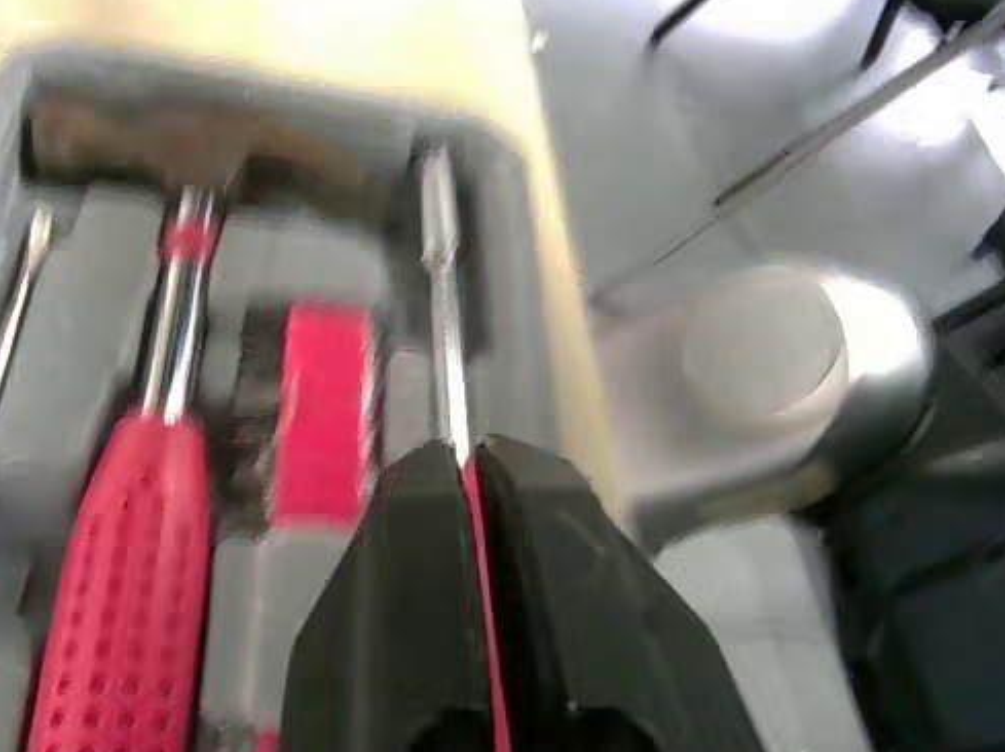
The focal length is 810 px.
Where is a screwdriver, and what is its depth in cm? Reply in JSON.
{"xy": [118, 681], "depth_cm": 11.2}
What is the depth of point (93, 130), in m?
0.167
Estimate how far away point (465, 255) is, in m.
0.181
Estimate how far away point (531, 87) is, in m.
0.239
